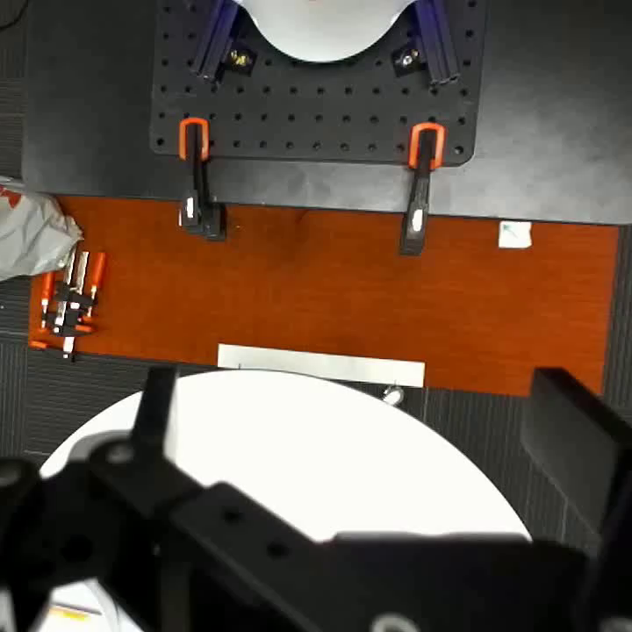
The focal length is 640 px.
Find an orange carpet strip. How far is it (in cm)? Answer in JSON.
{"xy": [312, 280], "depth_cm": 142.4}
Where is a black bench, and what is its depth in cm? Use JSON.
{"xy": [94, 123], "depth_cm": 66.2}
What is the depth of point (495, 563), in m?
0.09
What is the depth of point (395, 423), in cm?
63.9
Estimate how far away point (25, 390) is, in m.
1.59
